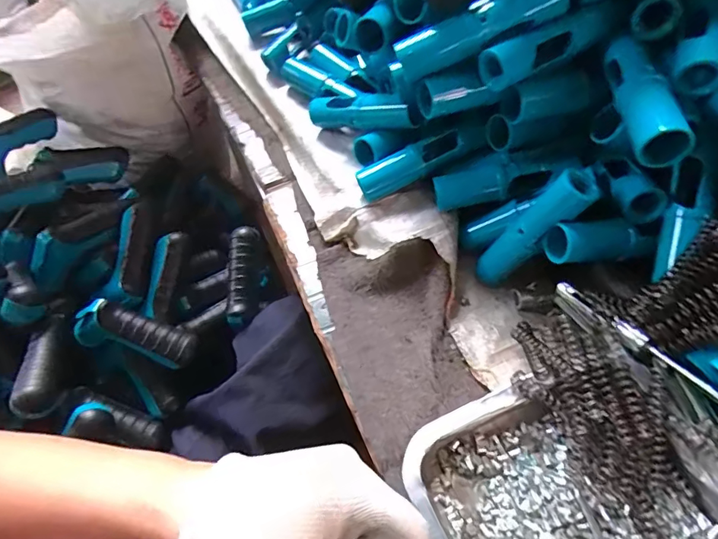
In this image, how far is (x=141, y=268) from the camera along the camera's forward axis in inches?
20.61

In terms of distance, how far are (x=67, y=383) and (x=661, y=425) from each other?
51.5 cm

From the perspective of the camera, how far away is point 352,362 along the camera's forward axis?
1.249ft

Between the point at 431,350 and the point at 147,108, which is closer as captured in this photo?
the point at 431,350

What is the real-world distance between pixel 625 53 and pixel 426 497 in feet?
1.075

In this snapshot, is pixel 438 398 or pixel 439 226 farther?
pixel 439 226

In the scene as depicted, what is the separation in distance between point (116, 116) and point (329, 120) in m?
0.345

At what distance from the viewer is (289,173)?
500mm

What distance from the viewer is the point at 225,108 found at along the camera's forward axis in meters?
0.569

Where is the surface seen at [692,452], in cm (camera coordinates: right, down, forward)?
(21.2, 11.6, 29.6)

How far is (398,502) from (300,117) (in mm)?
400

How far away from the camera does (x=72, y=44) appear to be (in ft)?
1.632

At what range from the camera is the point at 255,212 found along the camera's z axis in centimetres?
71.1

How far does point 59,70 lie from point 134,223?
0.673ft

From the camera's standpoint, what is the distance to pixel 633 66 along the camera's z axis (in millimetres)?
309

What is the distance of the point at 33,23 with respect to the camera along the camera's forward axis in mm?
425

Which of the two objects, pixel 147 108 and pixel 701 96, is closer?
pixel 701 96

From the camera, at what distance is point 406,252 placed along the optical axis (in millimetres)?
400

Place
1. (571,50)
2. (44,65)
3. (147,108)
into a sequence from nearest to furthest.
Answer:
1. (571,50)
2. (44,65)
3. (147,108)

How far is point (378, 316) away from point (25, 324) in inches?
14.04

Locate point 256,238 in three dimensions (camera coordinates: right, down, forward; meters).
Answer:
(-0.120, -0.036, 0.542)

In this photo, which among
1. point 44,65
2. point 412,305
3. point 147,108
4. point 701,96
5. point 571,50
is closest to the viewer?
point 701,96

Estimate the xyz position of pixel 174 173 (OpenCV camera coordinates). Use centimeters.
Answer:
(-28.9, -15.0, 72.9)
